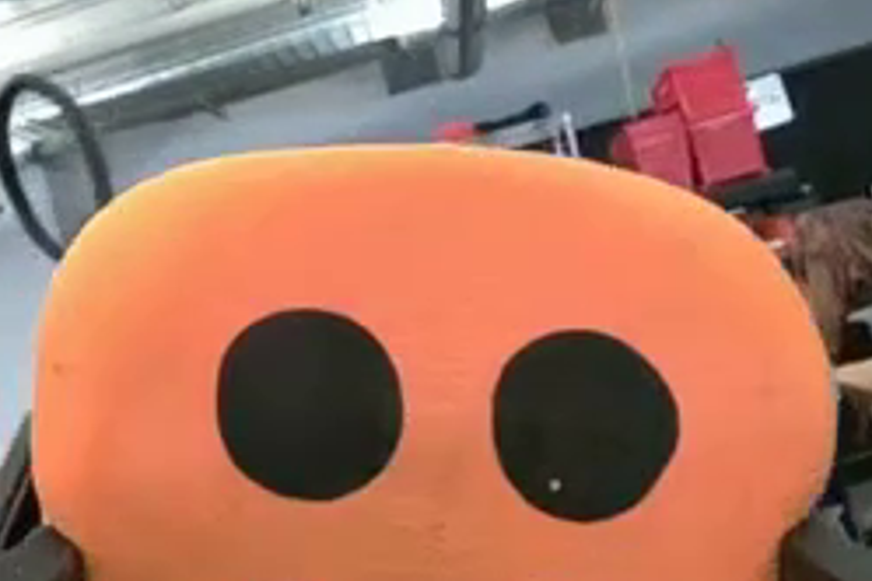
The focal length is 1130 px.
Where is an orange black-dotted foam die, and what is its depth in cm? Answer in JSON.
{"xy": [432, 432], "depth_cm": 9.8}
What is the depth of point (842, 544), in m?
0.096
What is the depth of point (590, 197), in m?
0.100
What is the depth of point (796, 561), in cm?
9.5
